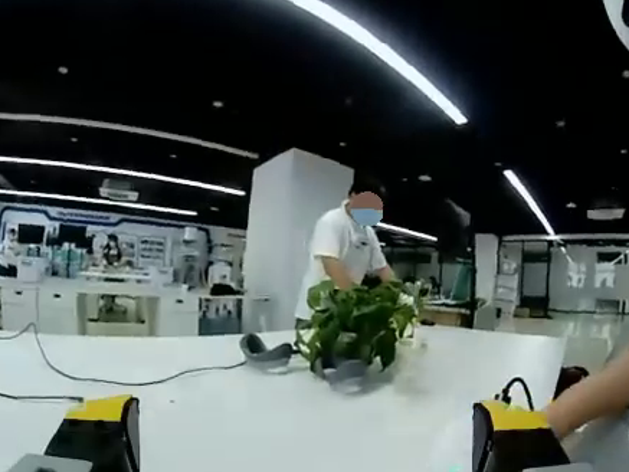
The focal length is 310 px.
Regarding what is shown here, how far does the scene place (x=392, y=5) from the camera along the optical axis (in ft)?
4.641

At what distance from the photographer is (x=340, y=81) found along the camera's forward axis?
7.719 feet

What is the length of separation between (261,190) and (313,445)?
3692 millimetres

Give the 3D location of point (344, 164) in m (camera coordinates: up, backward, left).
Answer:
(0.923, -3.860, -0.391)

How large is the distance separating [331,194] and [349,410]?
3.211m

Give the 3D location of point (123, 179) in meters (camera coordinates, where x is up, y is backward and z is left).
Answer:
(0.965, -4.153, 3.072)

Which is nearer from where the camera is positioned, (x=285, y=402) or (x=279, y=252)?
(x=285, y=402)

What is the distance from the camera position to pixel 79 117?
2.443 metres

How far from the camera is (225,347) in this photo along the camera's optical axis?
1012 millimetres

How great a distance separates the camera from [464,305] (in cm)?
189.9

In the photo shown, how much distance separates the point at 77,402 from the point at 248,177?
175.23 inches

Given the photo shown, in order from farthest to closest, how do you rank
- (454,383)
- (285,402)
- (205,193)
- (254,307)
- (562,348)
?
(205,193), (254,307), (562,348), (454,383), (285,402)

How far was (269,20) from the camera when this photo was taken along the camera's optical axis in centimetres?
168.3

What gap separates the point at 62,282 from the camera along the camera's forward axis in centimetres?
194.0

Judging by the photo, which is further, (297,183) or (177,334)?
(297,183)

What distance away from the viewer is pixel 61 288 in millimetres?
1811

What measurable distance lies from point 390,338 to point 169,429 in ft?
2.040

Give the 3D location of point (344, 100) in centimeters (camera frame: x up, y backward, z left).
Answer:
(126.3, -261.7, -28.2)

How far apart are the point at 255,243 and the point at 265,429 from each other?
133.51 inches

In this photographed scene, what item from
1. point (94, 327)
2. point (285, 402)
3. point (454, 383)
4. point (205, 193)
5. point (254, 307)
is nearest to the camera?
point (285, 402)

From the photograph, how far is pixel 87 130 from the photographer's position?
2.810 meters

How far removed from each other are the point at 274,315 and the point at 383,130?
2.346 metres

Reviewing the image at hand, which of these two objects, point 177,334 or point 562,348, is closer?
point 562,348
